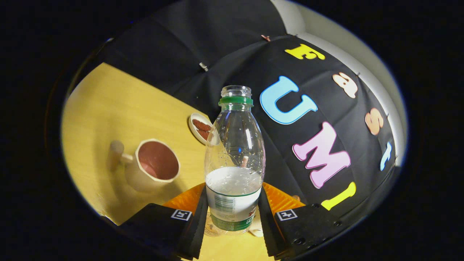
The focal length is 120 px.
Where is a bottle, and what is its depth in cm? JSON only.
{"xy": [236, 154], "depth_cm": 9.5}
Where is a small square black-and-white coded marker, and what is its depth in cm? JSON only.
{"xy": [181, 215], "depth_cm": 6.0}
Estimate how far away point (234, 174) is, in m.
0.10
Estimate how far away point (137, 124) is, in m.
0.27
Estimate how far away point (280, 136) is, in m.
0.64
